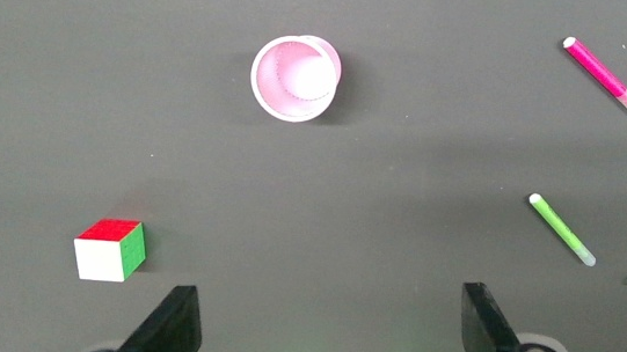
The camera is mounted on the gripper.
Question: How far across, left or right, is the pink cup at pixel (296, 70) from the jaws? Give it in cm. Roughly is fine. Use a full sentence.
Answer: The left-right offset of the pink cup at pixel (296, 70) with respect to the end effector is 7 cm left.

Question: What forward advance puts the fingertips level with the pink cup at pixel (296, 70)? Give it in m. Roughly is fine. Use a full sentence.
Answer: The gripper's remaining advance to be level with the pink cup at pixel (296, 70) is 0.40 m.

